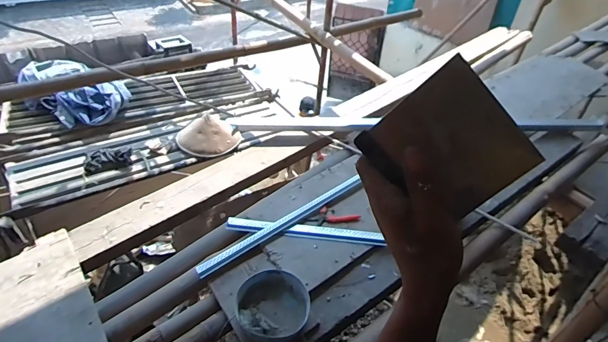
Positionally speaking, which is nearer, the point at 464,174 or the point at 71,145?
the point at 464,174

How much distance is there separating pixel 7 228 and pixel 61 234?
120.2 centimetres

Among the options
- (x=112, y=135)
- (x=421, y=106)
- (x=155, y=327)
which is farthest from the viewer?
(x=112, y=135)

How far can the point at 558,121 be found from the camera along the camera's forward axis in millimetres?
1503

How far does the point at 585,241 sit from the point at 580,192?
0.350 m

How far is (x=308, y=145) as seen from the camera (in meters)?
1.389

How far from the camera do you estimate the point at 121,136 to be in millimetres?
2568

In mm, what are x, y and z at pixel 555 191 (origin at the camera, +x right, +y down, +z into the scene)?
(881, 73, 1285)

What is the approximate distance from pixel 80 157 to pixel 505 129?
240.0 centimetres

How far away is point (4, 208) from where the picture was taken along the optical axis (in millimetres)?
2269

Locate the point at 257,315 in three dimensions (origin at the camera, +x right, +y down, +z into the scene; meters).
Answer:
(-0.109, 0.339, 0.887)

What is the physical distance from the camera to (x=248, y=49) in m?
2.146

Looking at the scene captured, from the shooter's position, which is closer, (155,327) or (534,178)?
(155,327)

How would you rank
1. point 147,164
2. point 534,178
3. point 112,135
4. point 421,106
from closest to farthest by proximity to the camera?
point 421,106 < point 534,178 < point 147,164 < point 112,135

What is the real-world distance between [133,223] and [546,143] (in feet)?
5.016

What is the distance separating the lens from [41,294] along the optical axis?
989mm

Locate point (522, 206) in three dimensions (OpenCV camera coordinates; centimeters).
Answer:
(73.8, 11.9, 124.0)

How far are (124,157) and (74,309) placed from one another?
1.541 meters

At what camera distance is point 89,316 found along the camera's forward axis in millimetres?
921

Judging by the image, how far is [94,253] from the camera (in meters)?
1.045

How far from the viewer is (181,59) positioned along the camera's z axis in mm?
1934

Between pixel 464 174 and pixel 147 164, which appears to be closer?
pixel 464 174

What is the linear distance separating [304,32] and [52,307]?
1.903 m
